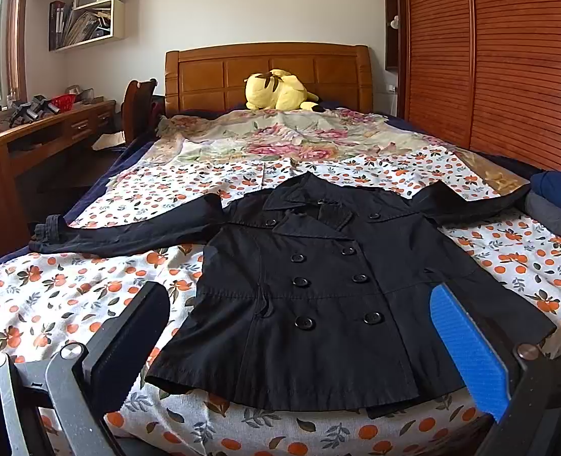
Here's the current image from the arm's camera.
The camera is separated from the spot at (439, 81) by 133 cm.
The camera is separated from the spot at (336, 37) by 188 cm.
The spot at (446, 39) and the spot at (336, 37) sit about 93 cm from each other.
